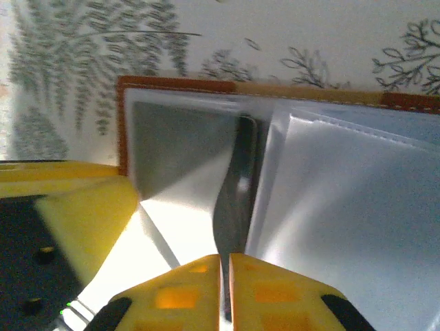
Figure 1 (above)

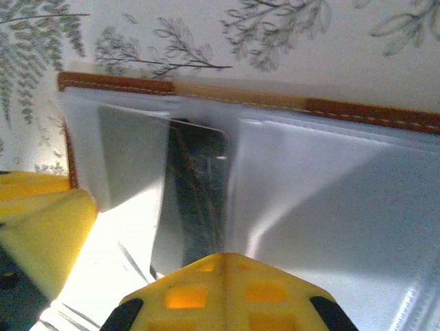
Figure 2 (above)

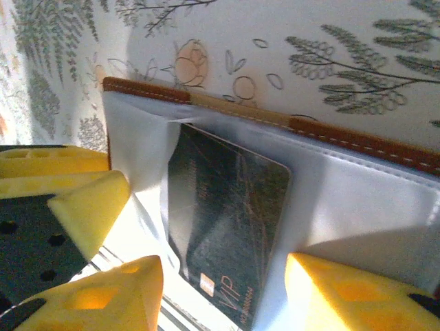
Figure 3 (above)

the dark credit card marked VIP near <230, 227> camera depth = 4.1 inches.
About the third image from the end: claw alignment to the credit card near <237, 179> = 0.2 inches to the right, 1.0 inches up.
